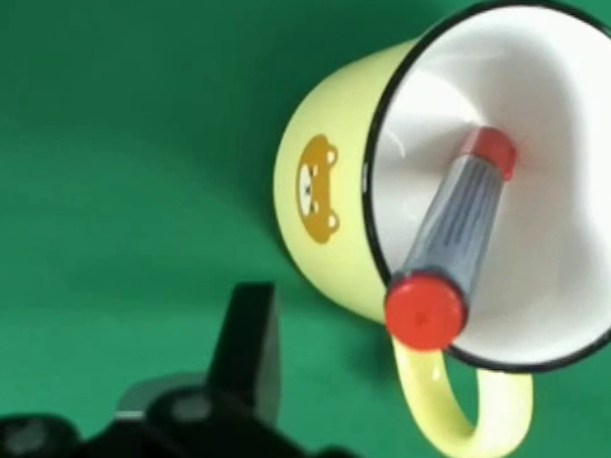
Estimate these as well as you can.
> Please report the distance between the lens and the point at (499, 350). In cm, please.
About 24.3 centimetres.
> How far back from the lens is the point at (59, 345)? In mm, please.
About 277 millimetres.
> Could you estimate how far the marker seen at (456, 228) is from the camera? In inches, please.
About 9.0 inches.
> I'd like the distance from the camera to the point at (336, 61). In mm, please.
About 304 millimetres.
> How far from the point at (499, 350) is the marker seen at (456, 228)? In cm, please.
About 3.7 centimetres.
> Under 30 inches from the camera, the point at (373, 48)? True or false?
True.
